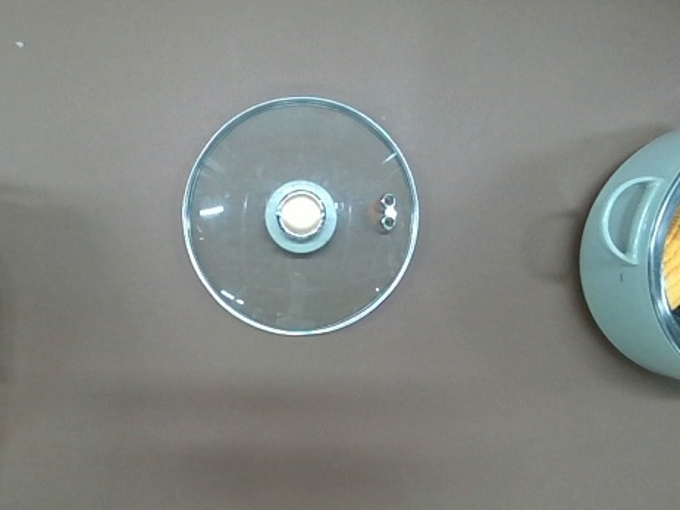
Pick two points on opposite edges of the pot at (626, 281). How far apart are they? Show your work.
Actual size ≈ 21.8 cm
Edge pixels: (661, 137), (661, 374)
Apparent size = 374 − 137 = 237 px
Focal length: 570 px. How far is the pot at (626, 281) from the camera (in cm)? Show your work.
Distance from the camera = focal length × actual size ÷ apparent size = 570 × 21.8 ÷ 237 = 52.4 cm
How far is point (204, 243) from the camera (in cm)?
58.8
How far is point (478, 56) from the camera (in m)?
0.557
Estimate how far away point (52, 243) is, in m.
0.594
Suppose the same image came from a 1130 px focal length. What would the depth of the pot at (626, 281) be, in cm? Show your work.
Distance from the camera = focal length × actual size ÷ apparent size = 1130 × 21.8 ÷ 237 = 103.9 cm
